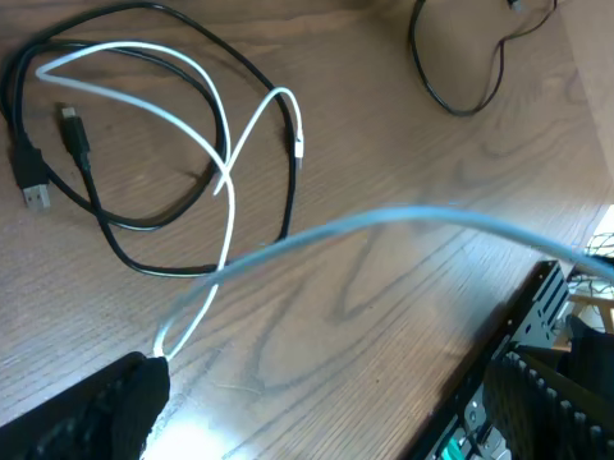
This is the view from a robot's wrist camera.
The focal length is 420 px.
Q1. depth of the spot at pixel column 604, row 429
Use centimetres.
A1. Around 6.1 cm.

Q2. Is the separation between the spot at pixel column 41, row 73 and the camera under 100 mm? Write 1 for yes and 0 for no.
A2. 0

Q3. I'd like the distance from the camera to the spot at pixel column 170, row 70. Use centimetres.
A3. Around 29.7 cm.

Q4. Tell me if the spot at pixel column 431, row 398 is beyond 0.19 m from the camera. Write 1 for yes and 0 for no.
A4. 1

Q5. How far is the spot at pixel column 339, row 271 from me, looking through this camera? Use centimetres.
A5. Around 36.7 cm.

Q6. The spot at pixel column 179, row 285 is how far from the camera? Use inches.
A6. Around 11.3 in.

